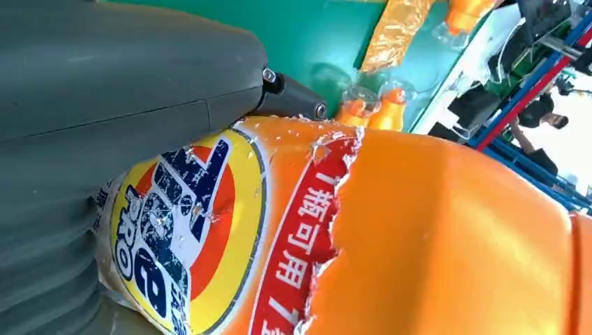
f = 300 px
Query: What's the additional depth of point 559,187 compared with point 241,22? Measure in metres. A rough figure will do.
Result: 2.1 meters
Query: Could you estimate how far point 535,175 is from the camera? Measure in metres. A rough figure will do.
Result: 2.4 meters
Query: the camera and point 262,33 more than 0.4 meters apart? Reply YES or NO.
Result: NO
Query: distance from point 535,175 to point 241,22? Measure in metres. A rough figure will do.
Result: 2.9 meters
Query: what's the real distance point 559,187 to point 262,33
Measure in metres. A rough figure will do.
Result: 2.9 meters
